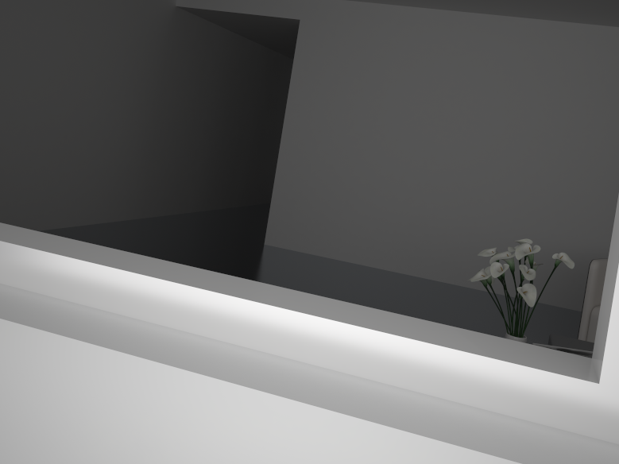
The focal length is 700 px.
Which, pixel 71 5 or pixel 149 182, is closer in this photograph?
pixel 71 5

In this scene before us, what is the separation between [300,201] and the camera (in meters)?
6.89

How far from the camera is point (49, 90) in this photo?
567 centimetres

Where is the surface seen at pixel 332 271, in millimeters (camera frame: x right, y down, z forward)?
(203, 337, 6218)

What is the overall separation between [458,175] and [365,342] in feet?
18.7

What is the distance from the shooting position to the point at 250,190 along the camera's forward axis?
10.1 meters

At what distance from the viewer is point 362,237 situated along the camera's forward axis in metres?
6.73

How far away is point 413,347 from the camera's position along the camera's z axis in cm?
85

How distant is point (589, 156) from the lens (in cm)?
602

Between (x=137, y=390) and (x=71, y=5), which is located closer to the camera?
(x=137, y=390)

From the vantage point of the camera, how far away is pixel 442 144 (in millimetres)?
6415

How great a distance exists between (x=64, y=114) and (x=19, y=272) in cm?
527

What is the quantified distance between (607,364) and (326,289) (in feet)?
15.4

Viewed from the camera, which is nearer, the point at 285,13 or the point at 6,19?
the point at 6,19

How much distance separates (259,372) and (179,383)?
0.52 meters

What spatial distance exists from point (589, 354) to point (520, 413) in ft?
9.23

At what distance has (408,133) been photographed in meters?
6.50

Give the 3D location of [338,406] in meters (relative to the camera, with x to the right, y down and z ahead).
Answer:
(0.03, 0.18, 0.77)

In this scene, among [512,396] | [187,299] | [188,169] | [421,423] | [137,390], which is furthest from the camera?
[188,169]

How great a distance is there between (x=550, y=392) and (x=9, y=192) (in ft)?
17.8

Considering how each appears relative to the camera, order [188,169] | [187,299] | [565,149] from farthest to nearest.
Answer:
[188,169]
[565,149]
[187,299]

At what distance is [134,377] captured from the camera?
135 cm

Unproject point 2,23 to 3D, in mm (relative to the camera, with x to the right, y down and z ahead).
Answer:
(-2245, -1522, 5031)
